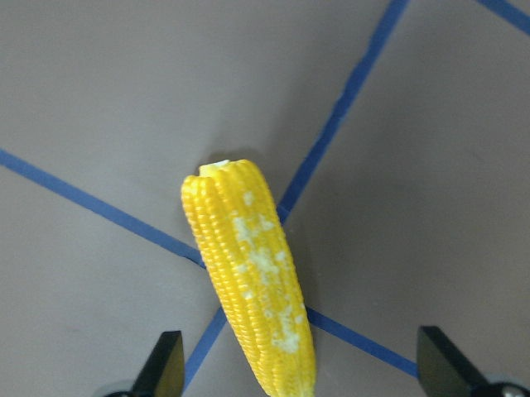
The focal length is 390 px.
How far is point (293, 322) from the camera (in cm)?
24.9
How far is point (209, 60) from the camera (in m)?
0.25
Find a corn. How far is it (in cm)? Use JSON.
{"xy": [227, 202], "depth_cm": 22.5}
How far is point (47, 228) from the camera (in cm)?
27.3
